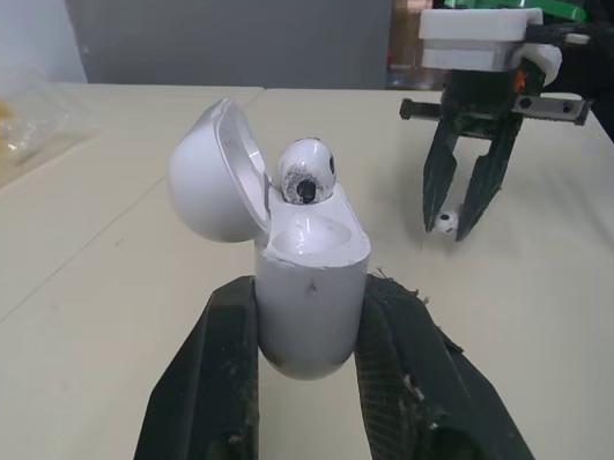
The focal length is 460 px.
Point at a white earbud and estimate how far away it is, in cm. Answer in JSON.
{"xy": [307, 173], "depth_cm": 8.3}
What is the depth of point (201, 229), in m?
0.082
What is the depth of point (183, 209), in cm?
7.9
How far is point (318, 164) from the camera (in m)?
0.083
